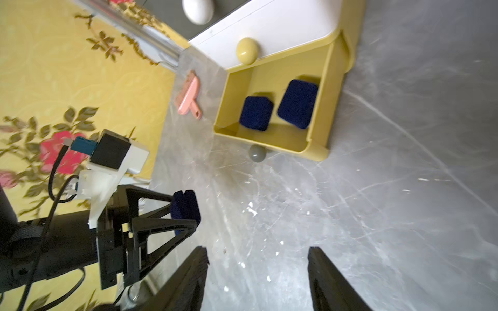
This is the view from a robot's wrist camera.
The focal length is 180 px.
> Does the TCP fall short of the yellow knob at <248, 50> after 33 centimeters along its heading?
no
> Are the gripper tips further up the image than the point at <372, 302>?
yes
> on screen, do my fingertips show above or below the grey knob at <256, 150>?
below
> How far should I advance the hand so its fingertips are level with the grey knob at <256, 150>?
7.4 inches
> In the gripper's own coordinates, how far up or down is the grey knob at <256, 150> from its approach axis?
1.1 inches down
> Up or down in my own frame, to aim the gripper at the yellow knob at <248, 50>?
up
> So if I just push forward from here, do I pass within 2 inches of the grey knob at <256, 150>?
yes
